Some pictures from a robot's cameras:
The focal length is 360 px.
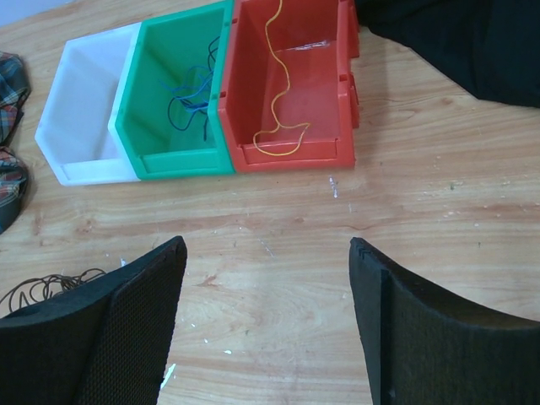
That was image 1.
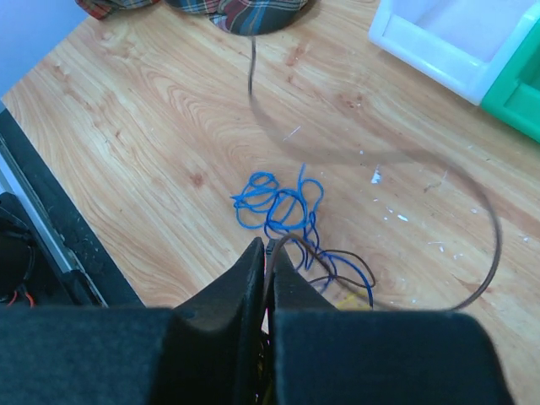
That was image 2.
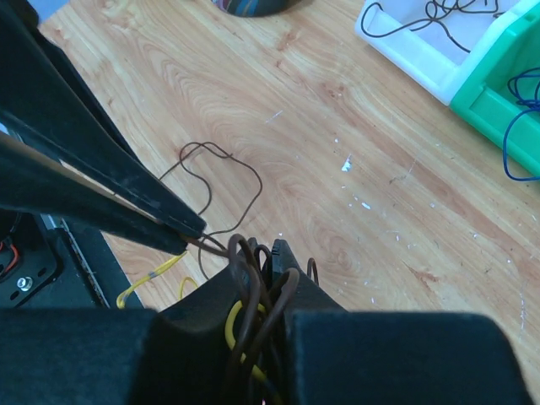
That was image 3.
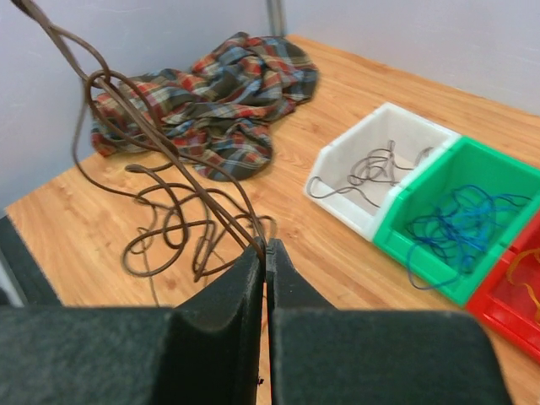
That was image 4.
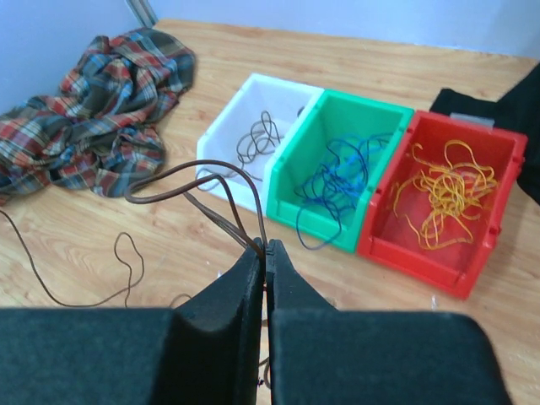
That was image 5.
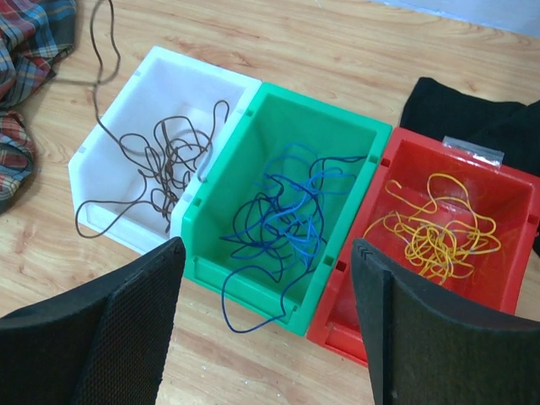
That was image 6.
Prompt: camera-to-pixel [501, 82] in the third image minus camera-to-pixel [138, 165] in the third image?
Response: 198 mm

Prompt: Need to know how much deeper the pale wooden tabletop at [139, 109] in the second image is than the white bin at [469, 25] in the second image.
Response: 94 mm

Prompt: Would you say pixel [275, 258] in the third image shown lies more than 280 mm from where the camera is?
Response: no

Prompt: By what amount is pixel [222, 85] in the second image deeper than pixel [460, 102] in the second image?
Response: 90 mm

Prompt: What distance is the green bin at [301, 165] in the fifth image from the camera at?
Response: 465 mm

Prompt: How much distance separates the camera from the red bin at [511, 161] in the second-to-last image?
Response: 358 mm

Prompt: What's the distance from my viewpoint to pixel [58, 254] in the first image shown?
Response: 463 mm

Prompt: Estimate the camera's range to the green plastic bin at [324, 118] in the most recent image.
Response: 307 mm

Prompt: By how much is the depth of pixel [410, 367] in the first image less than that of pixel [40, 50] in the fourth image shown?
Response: 508 mm

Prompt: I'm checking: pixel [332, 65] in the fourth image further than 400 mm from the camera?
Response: yes

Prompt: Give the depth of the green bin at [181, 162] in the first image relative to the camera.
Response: 384 mm

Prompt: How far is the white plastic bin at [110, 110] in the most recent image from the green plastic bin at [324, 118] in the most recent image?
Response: 195 mm

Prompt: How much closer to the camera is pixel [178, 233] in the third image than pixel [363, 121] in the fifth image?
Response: 363 mm

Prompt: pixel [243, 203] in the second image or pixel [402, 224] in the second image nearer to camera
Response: pixel [402, 224] in the second image

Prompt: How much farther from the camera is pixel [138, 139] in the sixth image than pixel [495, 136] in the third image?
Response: 96 mm

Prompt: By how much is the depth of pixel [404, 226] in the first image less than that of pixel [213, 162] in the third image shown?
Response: 52 mm

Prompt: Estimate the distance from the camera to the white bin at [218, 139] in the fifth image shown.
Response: 503 mm

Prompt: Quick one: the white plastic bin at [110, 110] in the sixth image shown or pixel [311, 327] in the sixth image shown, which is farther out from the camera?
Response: the white plastic bin at [110, 110] in the sixth image shown

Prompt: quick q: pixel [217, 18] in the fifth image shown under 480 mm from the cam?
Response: no

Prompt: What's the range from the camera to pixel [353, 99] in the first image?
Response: 312 mm

